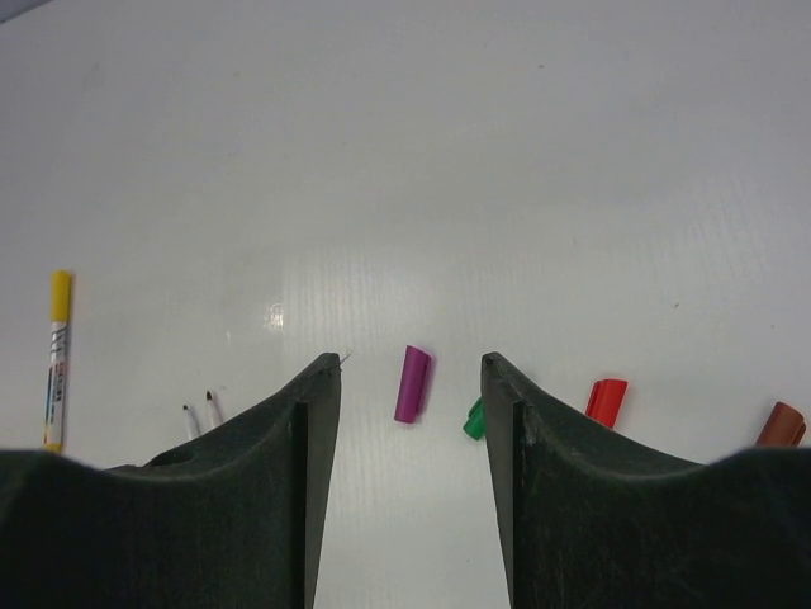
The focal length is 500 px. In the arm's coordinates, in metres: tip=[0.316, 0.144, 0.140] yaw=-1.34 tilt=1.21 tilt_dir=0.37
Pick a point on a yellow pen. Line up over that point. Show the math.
Yellow pen: pixel (56, 362)
Where the gripper would land: (497, 405)
Gap right in the picture ≈ -0.329 m
Gap up in the picture ≈ 0.044 m
Picture right, in the arm's axes = (cos(yaw), sin(yaw)) = (cos(-1.34), sin(-1.34)) = (0.229, -0.973)
Picture up, in the arm's axes = (-sin(yaw), cos(yaw)) = (0.973, 0.229)
Move = gap right × picture right + gap up × picture up = -0.329 × (0.229, -0.973) + 0.044 × (0.973, 0.229) = (-0.033, 0.330) m
Target = tip + move = (0.316, 0.144) + (-0.033, 0.330) = (0.283, 0.474) m
Distance to move = √((-0.033)² + 0.330²) = 0.332 m
Lined up already (within 0.02 m)? 0.332 ≥ 0.02, so no
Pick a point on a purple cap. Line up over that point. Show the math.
Purple cap: pixel (412, 383)
Where the gripper would land: (497, 405)
Gap right in the picture ≈ -0.044 m
Gap up in the picture ≈ 0.012 m
Picture right, in the arm's axes = (cos(yaw), sin(yaw)) = (cos(-1.34), sin(-1.34)) = (0.229, -0.973)
Picture up, in the arm's axes = (-sin(yaw), cos(yaw)) = (0.973, 0.229)
Move = gap right × picture right + gap up × picture up = -0.044 × (0.229, -0.973) + 0.012 × (0.973, 0.229) = (0.002, 0.046) m
Target = tip + move = (0.316, 0.144) + (0.002, 0.046) = (0.318, 0.190) m
Distance to move = √(0.002² + 0.046²) = 0.046 m
Lined up already (within 0.02 m)? 0.046 ≥ 0.02, so no
